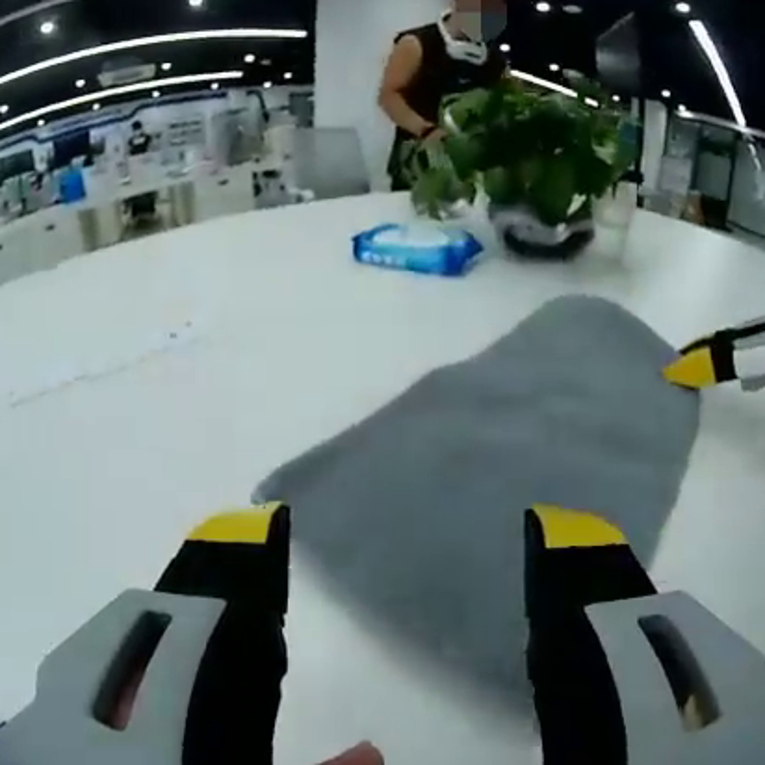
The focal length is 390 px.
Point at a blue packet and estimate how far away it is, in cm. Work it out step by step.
Location: (424, 247)
Edge pixels: (353, 238), (478, 255)
Size in the image = sqrt((478 - 353)^2 + (255 - 238)^2) = 126 px
True size: about 17.7 cm
Depth = focal length * true size / size in the image = 390 * 17.7 / 126 = 54.8 cm
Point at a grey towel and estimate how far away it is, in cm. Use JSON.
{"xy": [563, 416], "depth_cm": 23.4}
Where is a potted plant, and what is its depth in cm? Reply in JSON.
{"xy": [546, 155], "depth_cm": 47.1}
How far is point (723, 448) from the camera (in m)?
0.221
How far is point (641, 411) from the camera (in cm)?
23.9
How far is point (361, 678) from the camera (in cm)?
11.5
